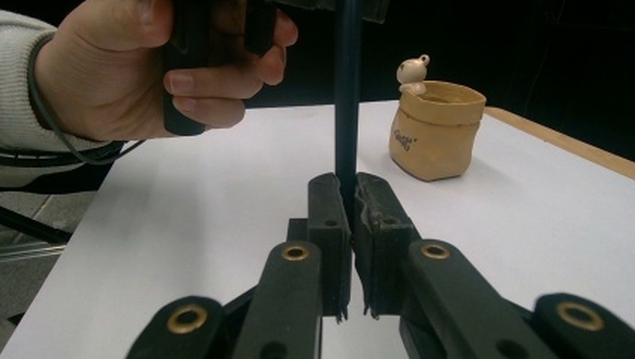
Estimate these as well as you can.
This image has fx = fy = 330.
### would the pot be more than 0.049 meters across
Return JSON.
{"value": true}

